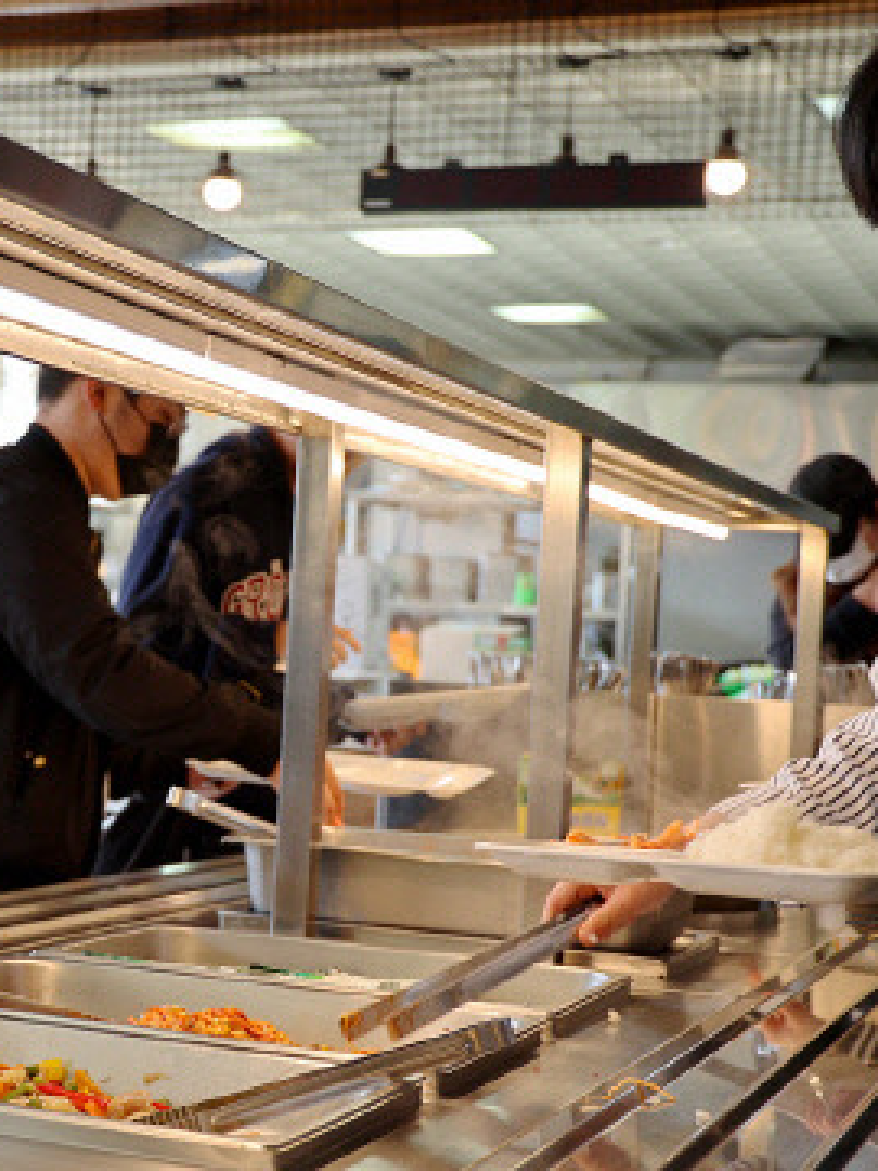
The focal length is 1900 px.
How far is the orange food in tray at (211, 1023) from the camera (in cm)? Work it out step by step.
Edge pixels: (128, 1022), (292, 1040)
Physical span ≈ 16.4 cm
Apparent span = √((292 − 128)² + (1040 − 1022)²) = 165 px
Depth = focal length × physical span ÷ apparent span = 1900 × 16.4 ÷ 165 = 188.8 cm
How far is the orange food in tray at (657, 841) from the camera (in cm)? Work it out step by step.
Edge pixels: (564, 835), (696, 834)
Physical span ≈ 14.5 cm
Apparent span = √((696 − 564)² + (835 − 834)²) = 132 px
Depth = focal length × physical span ÷ apparent span = 1900 × 14.5 ÷ 132 = 208.7 cm
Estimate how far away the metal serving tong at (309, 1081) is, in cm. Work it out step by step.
Edge pixels: (147, 1124), (511, 1021)
Physical span ≈ 29.7 cm
Apparent span = √((511 − 147)² + (1124 − 1021)²) = 378 px
Depth = focal length × physical span ÷ apparent span = 1900 × 29.7 ÷ 378 = 149.3 cm
